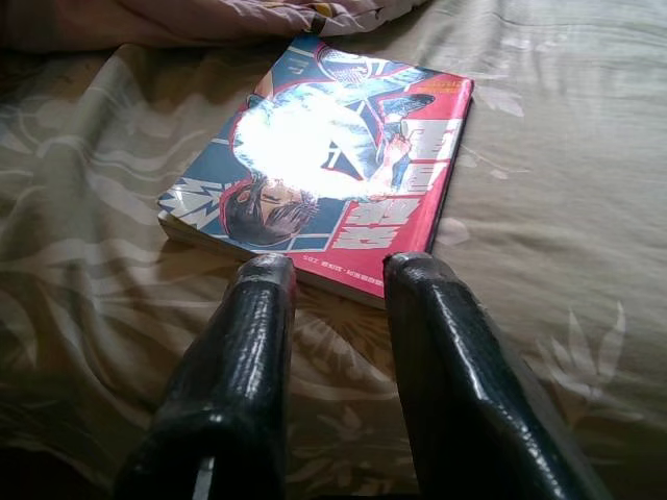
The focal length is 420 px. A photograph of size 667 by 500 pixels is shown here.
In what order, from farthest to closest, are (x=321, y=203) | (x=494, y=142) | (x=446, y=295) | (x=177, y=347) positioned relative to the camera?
1. (x=494, y=142)
2. (x=321, y=203)
3. (x=177, y=347)
4. (x=446, y=295)

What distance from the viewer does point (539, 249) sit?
244 millimetres

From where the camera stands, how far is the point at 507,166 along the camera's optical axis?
0.287 metres

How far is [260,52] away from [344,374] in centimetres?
27.3

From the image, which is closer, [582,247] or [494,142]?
[582,247]

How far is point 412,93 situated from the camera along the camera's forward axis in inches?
12.67

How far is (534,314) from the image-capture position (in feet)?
0.733

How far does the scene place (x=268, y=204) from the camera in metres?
0.253

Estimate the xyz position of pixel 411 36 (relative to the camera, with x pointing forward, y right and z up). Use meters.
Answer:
(0.384, 0.077, 0.193)

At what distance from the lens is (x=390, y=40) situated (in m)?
0.382

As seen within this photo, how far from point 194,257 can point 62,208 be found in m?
0.084

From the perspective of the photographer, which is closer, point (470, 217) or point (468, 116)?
point (470, 217)

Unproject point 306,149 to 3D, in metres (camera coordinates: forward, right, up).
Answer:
(0.279, -0.015, 0.064)

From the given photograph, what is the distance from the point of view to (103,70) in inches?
12.04

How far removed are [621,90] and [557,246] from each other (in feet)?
0.640

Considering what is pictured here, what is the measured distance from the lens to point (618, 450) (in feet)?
0.711

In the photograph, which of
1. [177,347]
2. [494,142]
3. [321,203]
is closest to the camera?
[177,347]

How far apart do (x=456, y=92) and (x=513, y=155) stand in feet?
0.228

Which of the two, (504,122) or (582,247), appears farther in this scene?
(504,122)

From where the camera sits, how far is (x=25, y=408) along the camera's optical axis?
25.1 cm

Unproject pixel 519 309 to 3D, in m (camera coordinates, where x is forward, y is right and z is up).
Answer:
(0.225, 0.104, -0.035)

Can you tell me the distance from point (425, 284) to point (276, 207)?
186mm

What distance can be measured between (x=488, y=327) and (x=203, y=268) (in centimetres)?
20.0
